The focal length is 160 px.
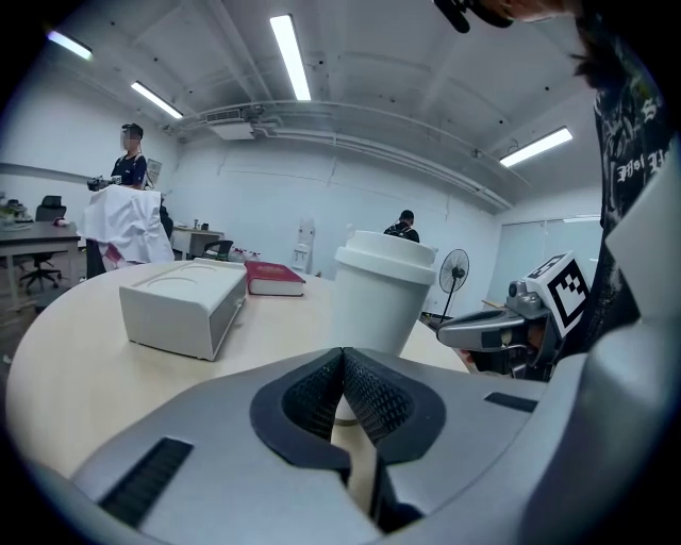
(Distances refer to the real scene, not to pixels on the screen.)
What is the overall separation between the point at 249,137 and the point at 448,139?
403.3 centimetres

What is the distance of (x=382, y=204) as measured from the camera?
2.96 metres

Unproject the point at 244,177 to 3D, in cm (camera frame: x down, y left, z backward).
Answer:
(-203.4, 206.8, -291.6)

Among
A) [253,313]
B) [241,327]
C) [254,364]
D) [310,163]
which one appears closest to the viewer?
[254,364]

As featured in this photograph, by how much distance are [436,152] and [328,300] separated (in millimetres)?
3799

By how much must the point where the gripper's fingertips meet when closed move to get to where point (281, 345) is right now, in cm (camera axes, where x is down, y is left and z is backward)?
(7.5, 10.7, -14.2)

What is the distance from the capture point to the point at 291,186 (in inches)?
115.68

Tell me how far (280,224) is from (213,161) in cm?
257.7

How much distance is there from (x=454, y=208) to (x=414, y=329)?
3.72 m

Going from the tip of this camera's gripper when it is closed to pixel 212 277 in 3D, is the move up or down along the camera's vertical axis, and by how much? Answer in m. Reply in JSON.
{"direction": "up", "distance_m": 0.040}

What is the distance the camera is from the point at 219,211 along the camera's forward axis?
2993 millimetres

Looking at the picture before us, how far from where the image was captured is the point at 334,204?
9.734 ft

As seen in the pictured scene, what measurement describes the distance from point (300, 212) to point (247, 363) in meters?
3.13

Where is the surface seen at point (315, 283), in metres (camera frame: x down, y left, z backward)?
(0.059, 0.109, -0.724)

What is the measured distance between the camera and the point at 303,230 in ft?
9.44

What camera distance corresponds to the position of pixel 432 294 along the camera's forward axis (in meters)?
3.10

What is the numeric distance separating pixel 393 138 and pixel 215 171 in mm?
4010

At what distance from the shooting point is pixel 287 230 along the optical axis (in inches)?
118.69

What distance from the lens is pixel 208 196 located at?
2953 mm

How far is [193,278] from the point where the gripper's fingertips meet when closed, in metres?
0.30

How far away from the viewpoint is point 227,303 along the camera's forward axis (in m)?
0.23

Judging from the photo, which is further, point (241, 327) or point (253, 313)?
point (253, 313)

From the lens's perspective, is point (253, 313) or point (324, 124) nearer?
point (253, 313)

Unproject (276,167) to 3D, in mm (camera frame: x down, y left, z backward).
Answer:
(-2151, 1319, -2898)

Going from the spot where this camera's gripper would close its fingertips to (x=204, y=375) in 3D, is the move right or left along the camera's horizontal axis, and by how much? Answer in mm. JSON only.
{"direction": "left", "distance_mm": 173}

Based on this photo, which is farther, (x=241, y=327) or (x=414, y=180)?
(x=414, y=180)

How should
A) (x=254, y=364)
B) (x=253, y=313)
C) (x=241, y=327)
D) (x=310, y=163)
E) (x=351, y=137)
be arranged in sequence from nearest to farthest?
1. (x=254, y=364)
2. (x=241, y=327)
3. (x=253, y=313)
4. (x=351, y=137)
5. (x=310, y=163)
